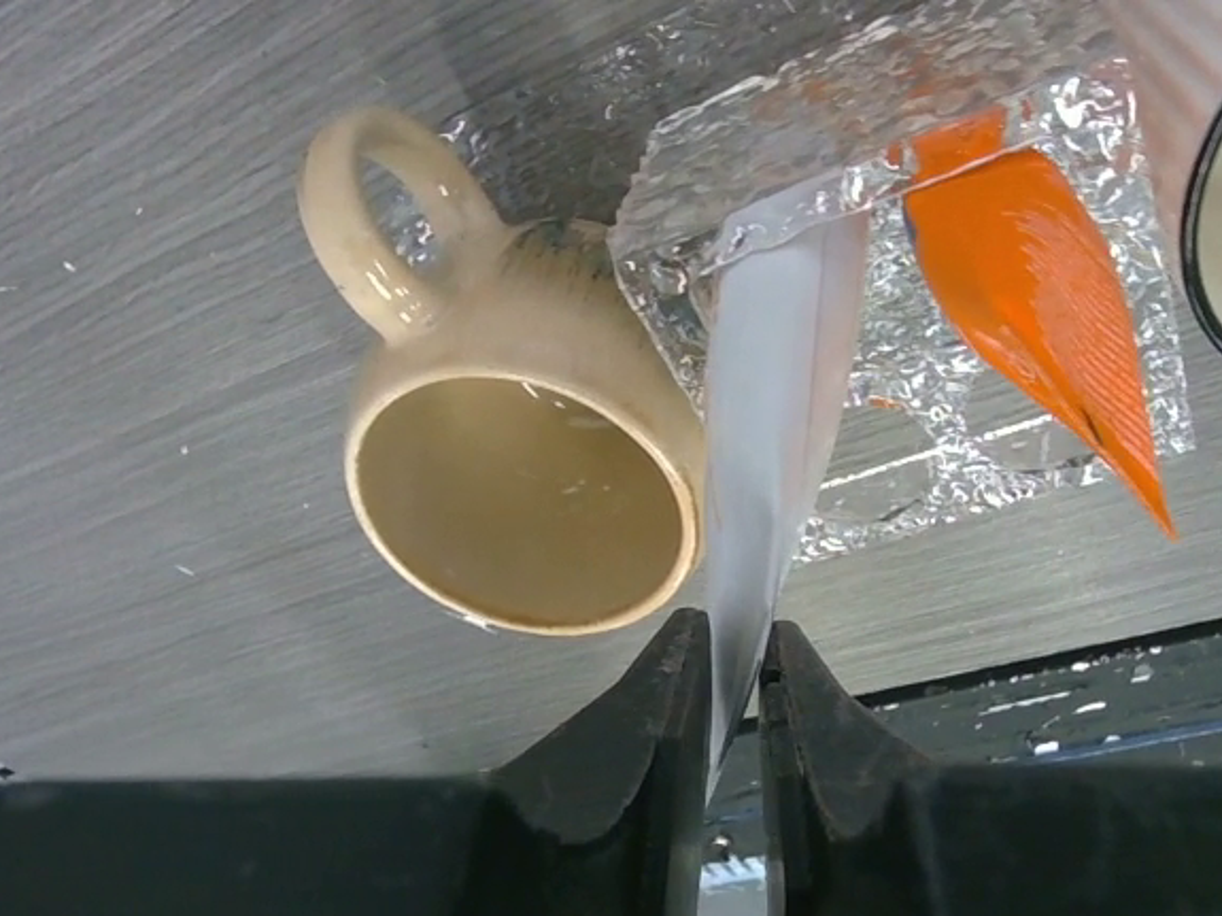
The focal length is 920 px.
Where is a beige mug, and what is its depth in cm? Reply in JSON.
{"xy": [523, 434], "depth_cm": 28.1}
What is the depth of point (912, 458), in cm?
21.5
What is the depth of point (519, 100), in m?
0.246
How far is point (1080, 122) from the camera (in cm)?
16.0
